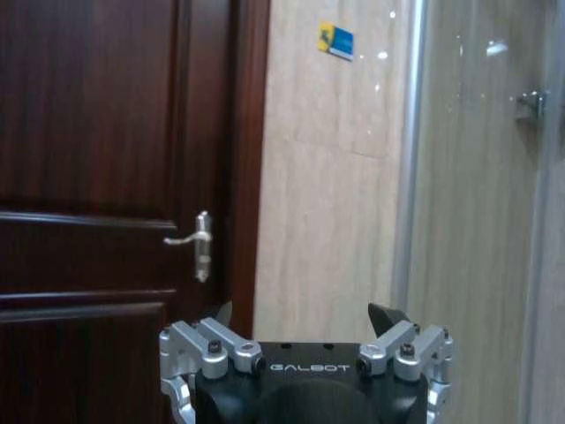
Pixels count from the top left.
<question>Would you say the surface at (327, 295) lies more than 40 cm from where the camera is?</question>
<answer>Yes</answer>
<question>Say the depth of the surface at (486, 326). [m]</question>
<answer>1.169 m</answer>
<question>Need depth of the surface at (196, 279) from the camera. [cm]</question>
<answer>79.5 cm</answer>
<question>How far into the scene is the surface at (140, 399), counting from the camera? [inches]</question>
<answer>29.6 in</answer>
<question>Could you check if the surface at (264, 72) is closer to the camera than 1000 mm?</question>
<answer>Yes</answer>
